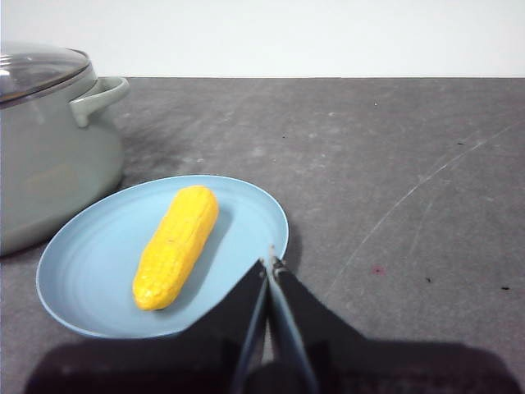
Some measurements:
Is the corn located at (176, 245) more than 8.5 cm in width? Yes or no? no
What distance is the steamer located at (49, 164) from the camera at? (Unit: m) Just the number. 0.31
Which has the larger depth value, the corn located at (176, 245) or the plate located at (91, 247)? plate
